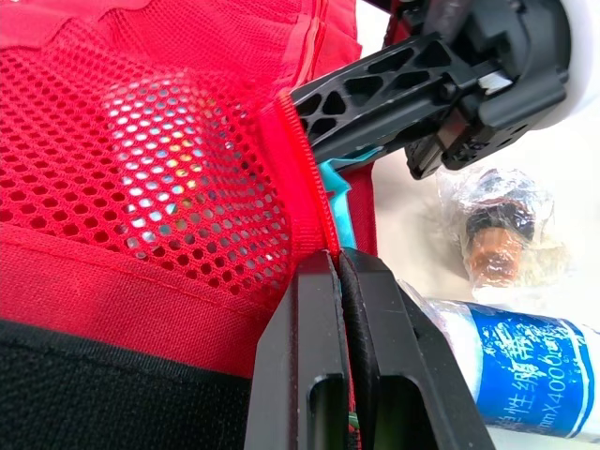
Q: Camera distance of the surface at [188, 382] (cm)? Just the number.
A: 8.3
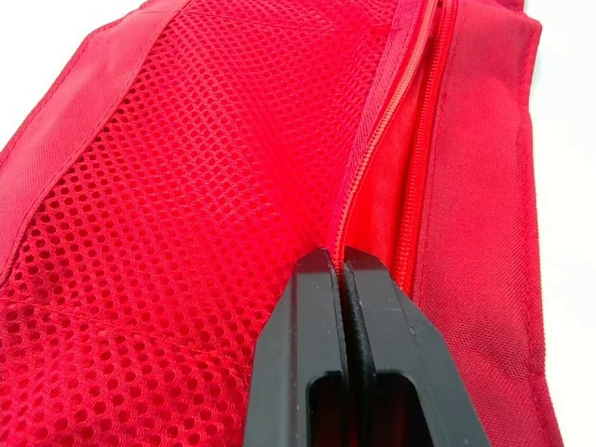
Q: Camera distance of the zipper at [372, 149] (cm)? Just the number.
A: 10.7
